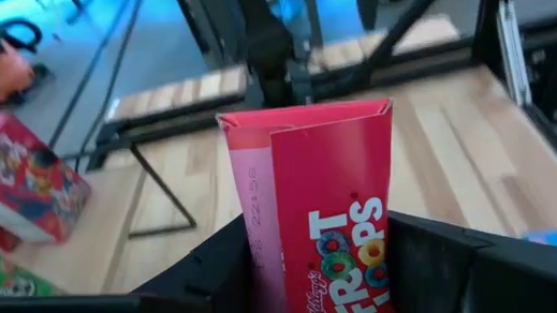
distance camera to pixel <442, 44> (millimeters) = 645
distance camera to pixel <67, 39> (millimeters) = 3631
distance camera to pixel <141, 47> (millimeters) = 3031
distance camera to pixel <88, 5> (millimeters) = 4228
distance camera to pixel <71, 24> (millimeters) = 3922
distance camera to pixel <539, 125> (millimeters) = 498
